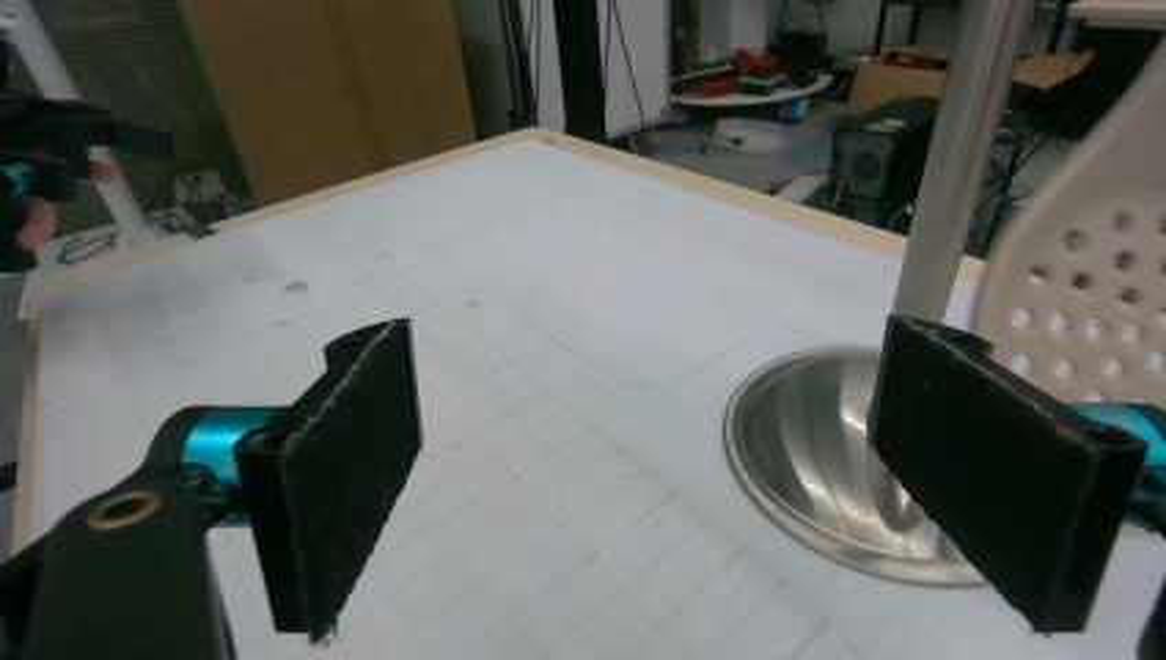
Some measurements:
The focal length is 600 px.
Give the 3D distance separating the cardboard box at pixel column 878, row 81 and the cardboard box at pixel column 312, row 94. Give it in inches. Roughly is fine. 79 inches
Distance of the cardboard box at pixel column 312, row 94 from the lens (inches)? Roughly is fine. 71 inches
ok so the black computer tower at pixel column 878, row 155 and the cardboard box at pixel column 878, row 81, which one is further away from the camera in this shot the cardboard box
